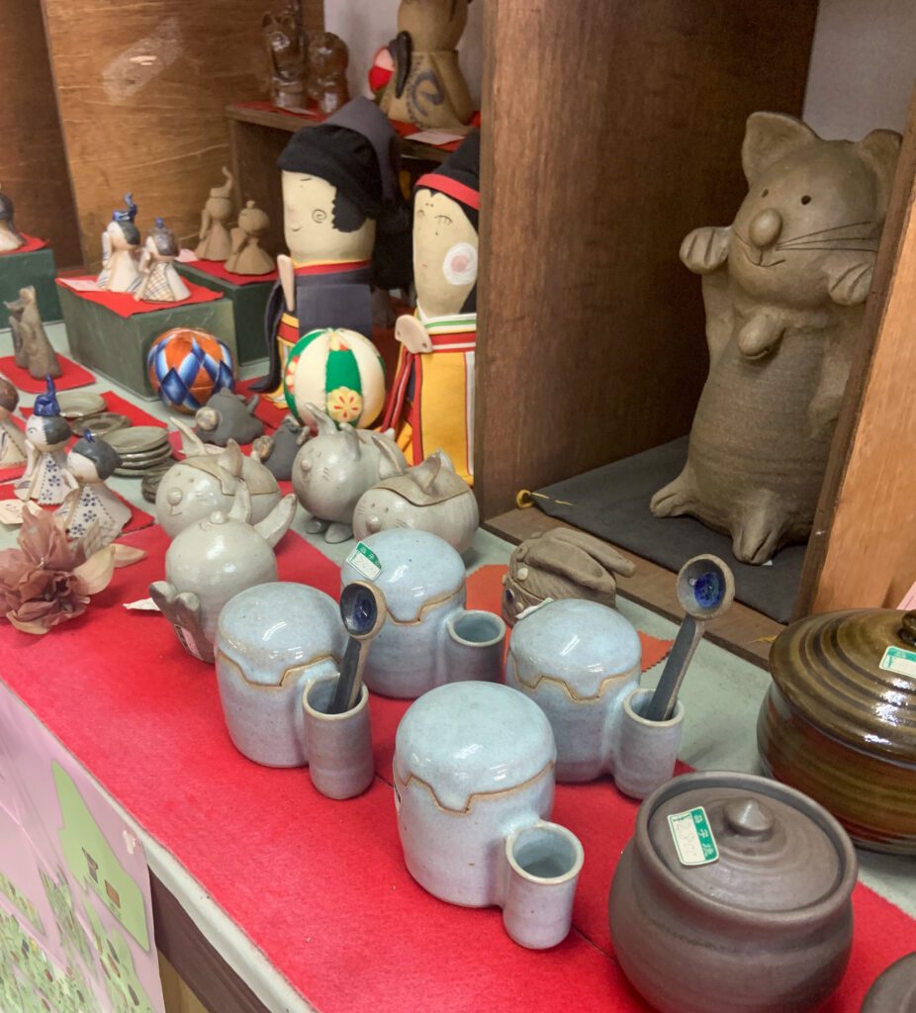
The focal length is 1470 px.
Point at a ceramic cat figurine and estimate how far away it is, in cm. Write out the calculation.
Location: (781, 328)
Edge pixels: (736, 556), (818, 137)
Size in the image = sqrt((818 - 736)^2 + (556 - 137)^2) = 427 px
Physical size: about 26.4 cm
Distance = focal length * physical size / size in the image = 1470 * 26.4 / 427 = 90.9 cm
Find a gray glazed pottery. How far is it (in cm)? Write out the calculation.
Location: (486, 807)
Edge pixels: (441, 686), (538, 947)
Size in the image = sqrt((538 - 441)^2 + (947 - 686)^2) = 278 px
Physical size: about 12.8 cm
Distance = focal length * physical size / size in the image = 1470 * 12.8 / 278 = 67.7 cm
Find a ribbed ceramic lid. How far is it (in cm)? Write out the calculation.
Location: (752, 845)
Edge pixels: (653, 808), (851, 881)
Size in the image = sqrt((851 - 653)^2 + (881 - 808)^2) = 211 px
Physical size: about 9.1 cm
Distance = focal length * physical size / size in the image = 1470 * 9.1 / 211 = 63.4 cm
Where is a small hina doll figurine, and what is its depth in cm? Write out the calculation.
Location: (442, 318)
Edge pixels: (417, 463), (469, 135)
Size in the image = sqrt((469 - 417)^2 + (463 - 135)^2) = 332 px
Physical size: about 22.8 cm
Distance = focal length * physical size / size in the image = 1470 * 22.8 / 332 = 101.0 cm
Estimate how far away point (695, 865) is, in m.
0.628
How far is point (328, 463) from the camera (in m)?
0.926
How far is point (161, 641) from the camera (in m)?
0.859
